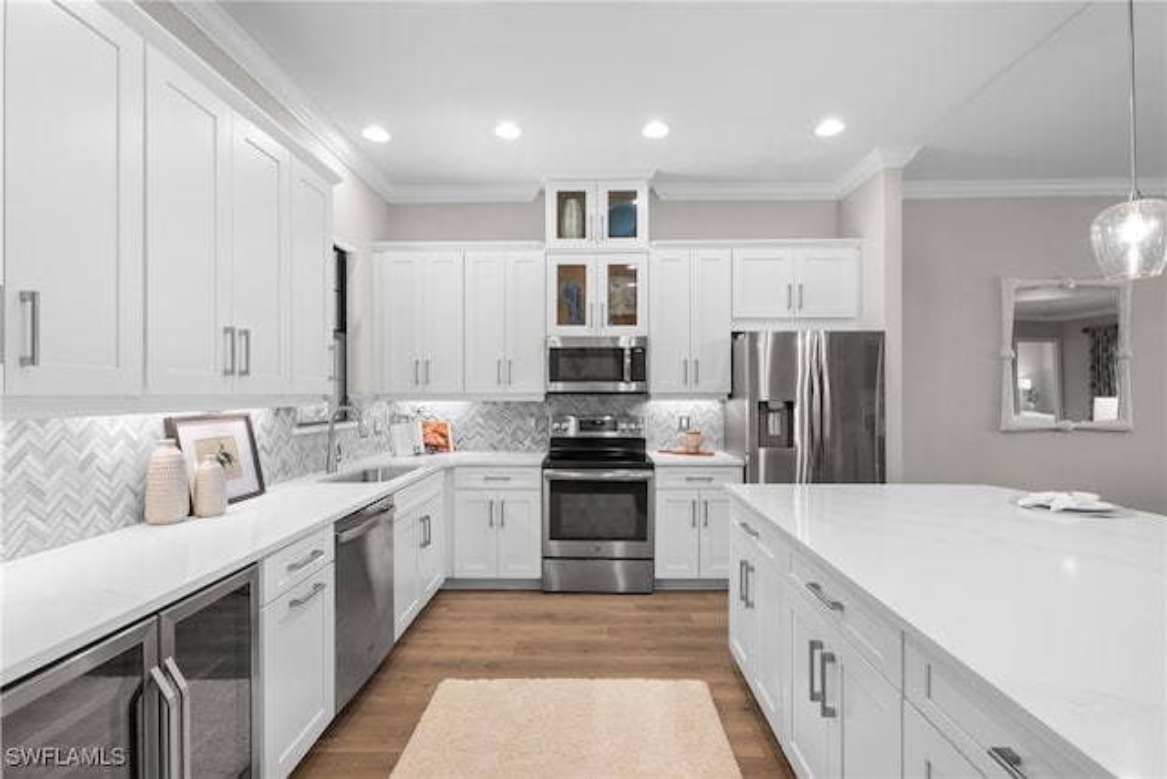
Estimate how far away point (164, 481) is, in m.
2.049
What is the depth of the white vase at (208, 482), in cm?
216.4
